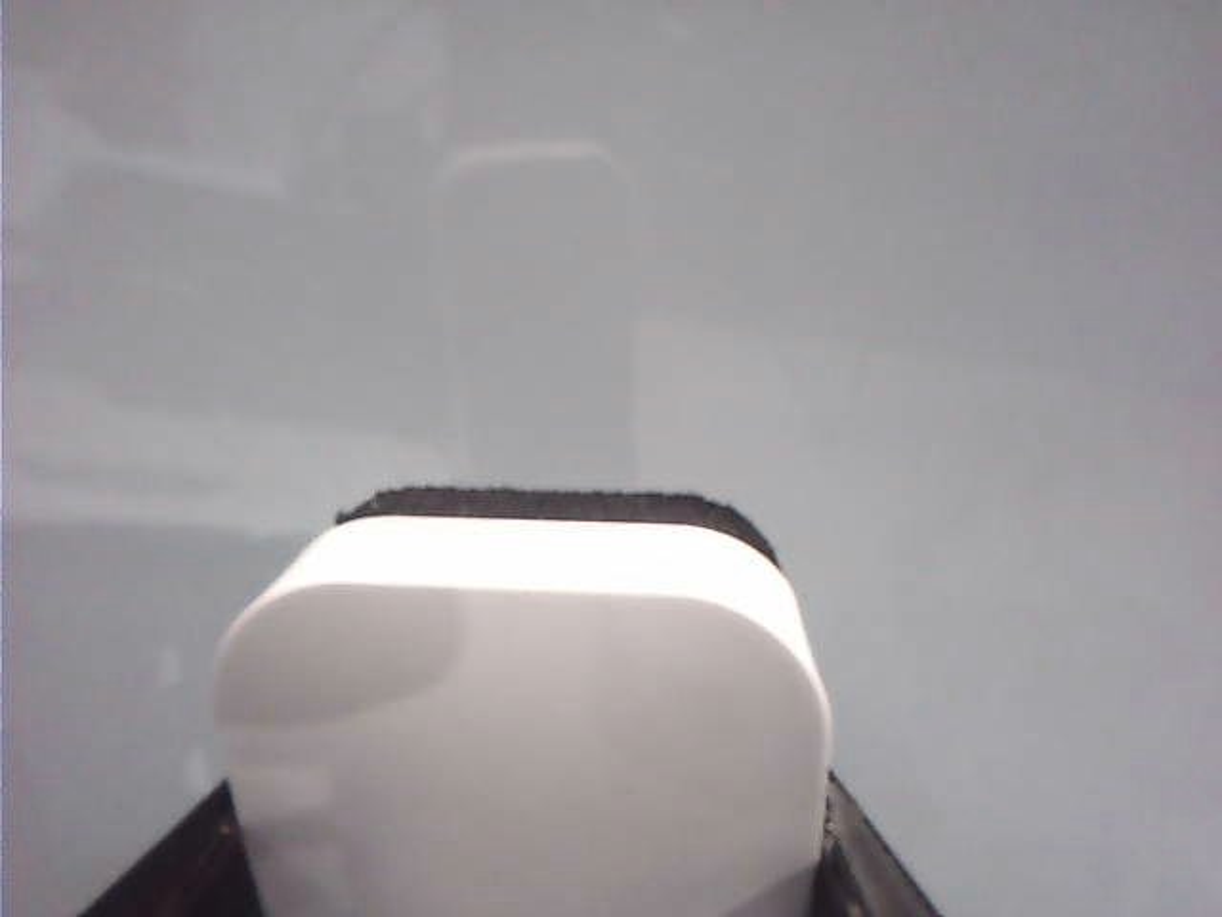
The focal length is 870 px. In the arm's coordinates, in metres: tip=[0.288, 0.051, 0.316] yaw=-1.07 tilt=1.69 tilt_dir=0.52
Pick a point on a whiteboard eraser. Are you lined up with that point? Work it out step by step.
Whiteboard eraser: pixel (526, 726)
Going straight down, the gripper lands at: (540, 793)
Offset right in the picture ≈ -0.003 m
Offset up in the picture ≈ -0.005 m, after correcting for the viewing angle (in raw pixels, the point is above the landing spot)
Picture right, in the arm's axes = (cos(yaw), sin(yaw)) = (cos(-1.07), sin(-1.07)) = (0.480, -0.877)
Picture up, in the arm's axes = (-sin(yaw), cos(yaw)) = (0.877, 0.480)
Move = offset right × picture right + offset up × picture up = -0.003 × (0.480, -0.877) + (-0.005) × (0.877, 0.480) = (-0.006, 0.000) m
Target = tip + move = (0.288, 0.051) + (-0.006, 0.000) = (0.282, 0.051) m
Distance to move = √((-0.006)² + 0.000²) = 0.006 m
Lined up (within 0.02 m)? 0.006 < 0.02, so yes
